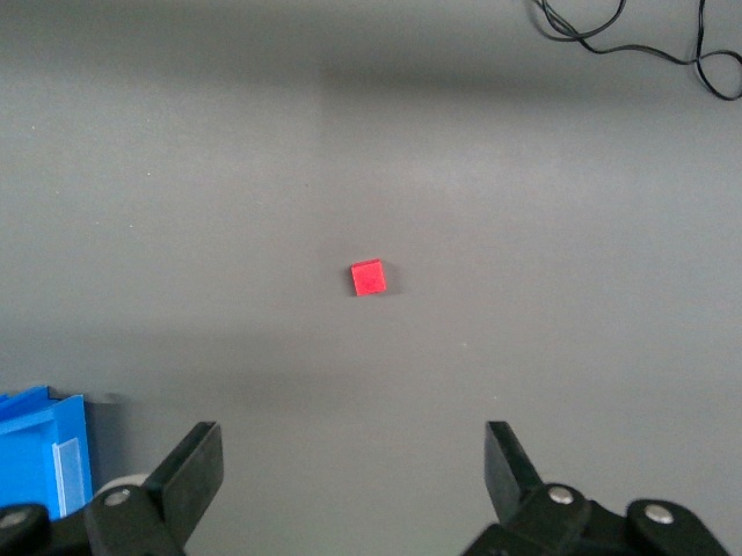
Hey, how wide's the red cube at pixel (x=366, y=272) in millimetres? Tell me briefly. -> The width across the red cube at pixel (x=366, y=272) works out to 36mm.
